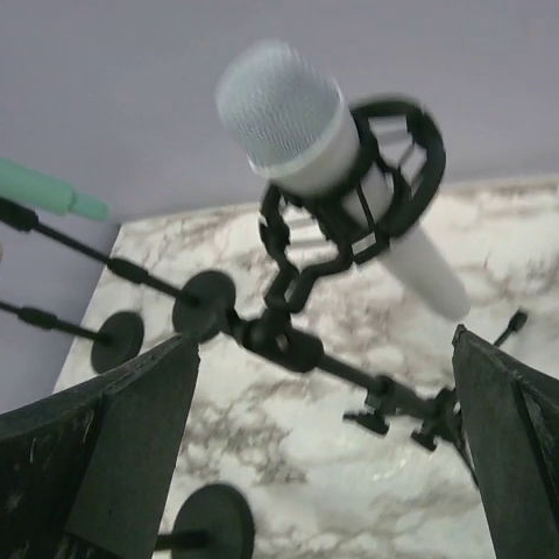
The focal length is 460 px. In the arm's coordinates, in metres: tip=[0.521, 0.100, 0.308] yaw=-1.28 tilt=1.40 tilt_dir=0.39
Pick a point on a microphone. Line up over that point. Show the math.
Microphone: at (317, 151)
Where the gripper would land: (518, 454)
Offset right in the picture ≈ -0.001 m
Offset up in the picture ≈ 0.078 m
Picture right, in the arm's axes = (cos(yaw), sin(yaw)) = (cos(-1.28), sin(-1.28)) = (0.287, -0.958)
Picture up, in the arm's axes = (-sin(yaw), cos(yaw)) = (0.958, 0.287)
Move = offset right × picture right + offset up × picture up = -0.001 × (0.287, -0.958) + 0.078 × (0.958, 0.287) = (0.074, 0.023) m
Goal = tip + move = (0.521, 0.100) + (0.074, 0.023) = (0.595, 0.123) m
Distance to move = √(0.074² + 0.023²) = 0.077 m
Lined up before moving (within 0.02 m)? 0.077 ≥ 0.02, so no
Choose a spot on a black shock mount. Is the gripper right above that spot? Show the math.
Black shock mount: at (389, 175)
Where the gripper would land: (518, 454)
Offset right in the picture ≈ 0.008 m (as if seen from straight overhead; perspective puts the point's pixel left of the landing spot)
Offset up in the picture ≈ 0.102 m
Picture right, in the arm's axes = (cos(yaw), sin(yaw)) = (cos(-1.28), sin(-1.28)) = (0.287, -0.958)
Picture up, in the arm's axes = (-sin(yaw), cos(yaw)) = (0.958, 0.287)
Move = offset right × picture right + offset up × picture up = 0.008 × (0.287, -0.958) + 0.102 × (0.958, 0.287) = (0.100, 0.022) m
Goal = tip + move = (0.521, 0.100) + (0.100, 0.022) = (0.621, 0.122) m
Distance to move = √(0.100² + 0.022²) = 0.102 m
Lined up (within 0.02 m)? 0.102 ≥ 0.02, so no
